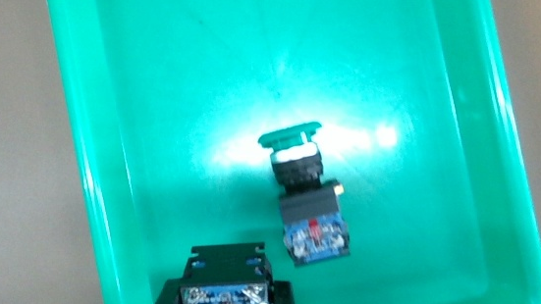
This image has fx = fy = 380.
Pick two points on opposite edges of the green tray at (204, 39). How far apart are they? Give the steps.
Actual size ≈ 25.4 cm
Edge pixels: (81, 172), (507, 93)
Size in pixels = √((507 − 81)² + (172 − 93)²) = 433 px
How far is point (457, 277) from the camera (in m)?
0.234
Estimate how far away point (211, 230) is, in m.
0.247
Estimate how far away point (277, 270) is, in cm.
24.4
